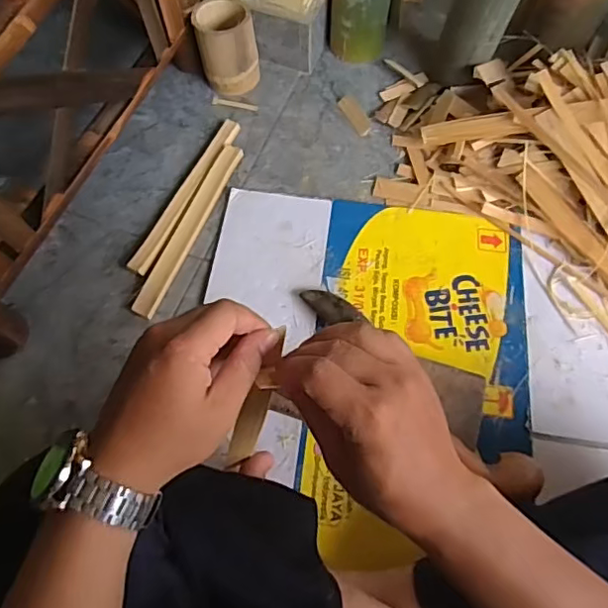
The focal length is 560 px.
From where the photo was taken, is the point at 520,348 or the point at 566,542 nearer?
the point at 566,542

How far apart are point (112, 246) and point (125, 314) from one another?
10.4 cm

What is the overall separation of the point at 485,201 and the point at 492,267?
98 mm

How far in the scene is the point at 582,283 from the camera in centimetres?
72.5

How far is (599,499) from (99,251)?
623 mm

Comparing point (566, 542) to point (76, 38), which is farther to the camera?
point (76, 38)

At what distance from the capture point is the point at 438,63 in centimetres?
80.9

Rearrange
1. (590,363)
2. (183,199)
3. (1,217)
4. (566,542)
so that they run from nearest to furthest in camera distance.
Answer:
(566,542), (1,217), (590,363), (183,199)

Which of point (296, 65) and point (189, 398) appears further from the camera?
point (296, 65)

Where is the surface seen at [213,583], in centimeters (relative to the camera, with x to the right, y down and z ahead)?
(-6.6, 19.9, 43.9)

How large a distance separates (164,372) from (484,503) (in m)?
0.210

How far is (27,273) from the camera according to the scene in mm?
737

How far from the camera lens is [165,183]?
0.791 meters

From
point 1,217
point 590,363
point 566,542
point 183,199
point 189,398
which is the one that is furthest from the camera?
point 183,199

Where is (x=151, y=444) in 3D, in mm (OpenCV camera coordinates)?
(-90, 79, 339)

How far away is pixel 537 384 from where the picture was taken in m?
0.680

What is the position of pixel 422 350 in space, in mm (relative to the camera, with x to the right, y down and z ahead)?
(144, 52, 699)

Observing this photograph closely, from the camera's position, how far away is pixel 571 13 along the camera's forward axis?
72.7 centimetres

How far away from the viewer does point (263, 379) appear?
1.288 feet

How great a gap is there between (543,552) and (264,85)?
73.7 centimetres

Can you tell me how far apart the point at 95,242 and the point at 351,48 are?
0.497m

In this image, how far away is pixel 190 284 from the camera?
2.386 ft

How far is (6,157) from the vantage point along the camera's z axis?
82.7 cm
